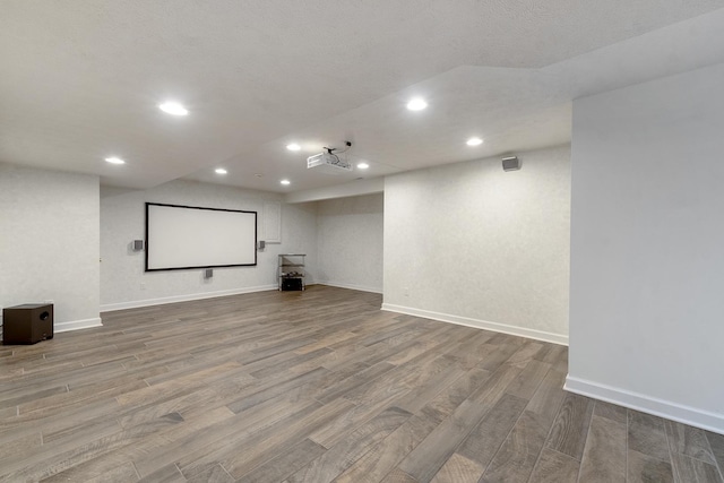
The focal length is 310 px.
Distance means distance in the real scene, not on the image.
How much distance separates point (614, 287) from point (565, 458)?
1411 millimetres

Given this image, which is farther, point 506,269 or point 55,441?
point 506,269

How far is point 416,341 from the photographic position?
4.14m

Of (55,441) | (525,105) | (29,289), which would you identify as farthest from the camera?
(29,289)

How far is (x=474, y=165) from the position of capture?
4867 mm

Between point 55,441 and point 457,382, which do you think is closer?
point 55,441

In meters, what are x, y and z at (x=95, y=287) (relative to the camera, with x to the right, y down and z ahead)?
(-4.25, 0.74, 4.90)

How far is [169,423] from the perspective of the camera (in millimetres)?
2236

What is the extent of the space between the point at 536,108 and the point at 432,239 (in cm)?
276

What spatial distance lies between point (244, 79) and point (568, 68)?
2.29m

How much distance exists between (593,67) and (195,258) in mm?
7541

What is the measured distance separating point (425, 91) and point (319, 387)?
108 inches

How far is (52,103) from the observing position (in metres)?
2.31

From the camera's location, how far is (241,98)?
226 cm

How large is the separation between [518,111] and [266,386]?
3530 mm

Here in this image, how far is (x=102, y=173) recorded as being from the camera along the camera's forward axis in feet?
15.6

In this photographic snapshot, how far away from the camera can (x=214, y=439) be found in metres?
2.06

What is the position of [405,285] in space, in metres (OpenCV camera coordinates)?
(0.81, 0.82, 5.73)

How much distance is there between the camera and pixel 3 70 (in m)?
1.84

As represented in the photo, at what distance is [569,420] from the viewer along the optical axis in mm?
2301

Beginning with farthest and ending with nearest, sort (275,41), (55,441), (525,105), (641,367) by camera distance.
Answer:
1. (525,105)
2. (641,367)
3. (55,441)
4. (275,41)

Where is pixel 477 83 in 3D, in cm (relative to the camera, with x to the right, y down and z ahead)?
(91, -125, 242)

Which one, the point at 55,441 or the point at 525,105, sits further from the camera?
the point at 525,105
